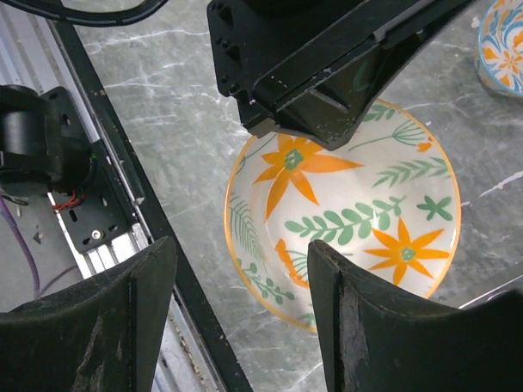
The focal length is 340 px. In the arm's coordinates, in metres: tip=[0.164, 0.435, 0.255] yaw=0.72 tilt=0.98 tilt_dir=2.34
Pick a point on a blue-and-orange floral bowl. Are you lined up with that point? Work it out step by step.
Blue-and-orange floral bowl: at (499, 53)
Spot straight below the gripper: (255, 240)
Gap right in the image: about 0.268 m
Gap up in the image: about 0.213 m
Image right, in the arm's axes = (cos(yaw), sin(yaw)) = (cos(0.72), sin(0.72)) = (0.752, 0.659)
Image up, in the arm's axes = (-sin(yaw), cos(yaw)) = (-0.659, 0.752)
Move = gap right * image right + gap up * image up = 0.268 * (0.752, 0.659) + 0.213 * (-0.659, 0.752) = (0.061, 0.337) m
Goal = tip + move = (0.164, 0.435) + (0.061, 0.337) = (0.225, 0.772) m
Length of the move = sqrt(0.061^2 + 0.337^2) = 0.342 m
Lined up (within 0.02 m)? 0.342 >= 0.02, so no
